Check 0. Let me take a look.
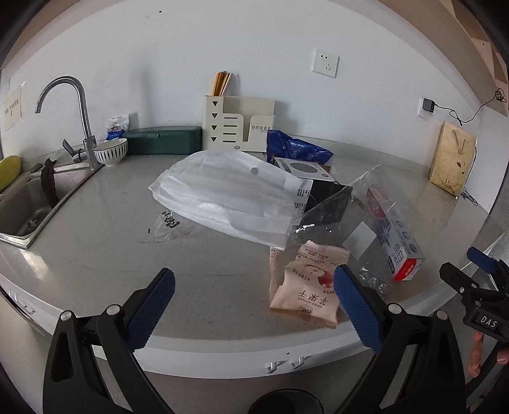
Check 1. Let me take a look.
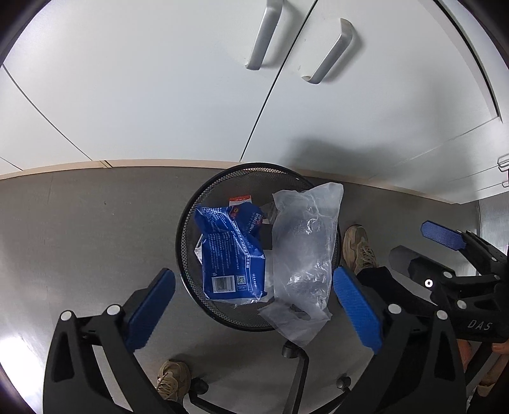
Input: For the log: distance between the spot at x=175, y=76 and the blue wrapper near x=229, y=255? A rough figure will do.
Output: approximately 224 millimetres
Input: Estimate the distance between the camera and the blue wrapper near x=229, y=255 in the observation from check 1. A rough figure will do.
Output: approximately 242 millimetres
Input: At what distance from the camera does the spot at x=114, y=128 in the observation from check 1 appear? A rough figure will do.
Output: approximately 245 millimetres
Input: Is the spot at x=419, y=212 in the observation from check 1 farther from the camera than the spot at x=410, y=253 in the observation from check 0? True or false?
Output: true
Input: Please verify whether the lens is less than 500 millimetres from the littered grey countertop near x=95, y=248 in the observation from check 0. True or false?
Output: true
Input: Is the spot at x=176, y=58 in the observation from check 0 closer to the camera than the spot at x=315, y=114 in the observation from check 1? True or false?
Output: false
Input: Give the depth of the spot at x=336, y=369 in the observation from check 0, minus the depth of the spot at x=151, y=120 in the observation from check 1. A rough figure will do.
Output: 434 millimetres
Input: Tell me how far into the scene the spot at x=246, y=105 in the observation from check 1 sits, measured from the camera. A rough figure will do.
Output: approximately 231 millimetres
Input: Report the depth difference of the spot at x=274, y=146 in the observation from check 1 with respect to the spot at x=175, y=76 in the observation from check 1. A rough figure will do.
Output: approximately 185 millimetres
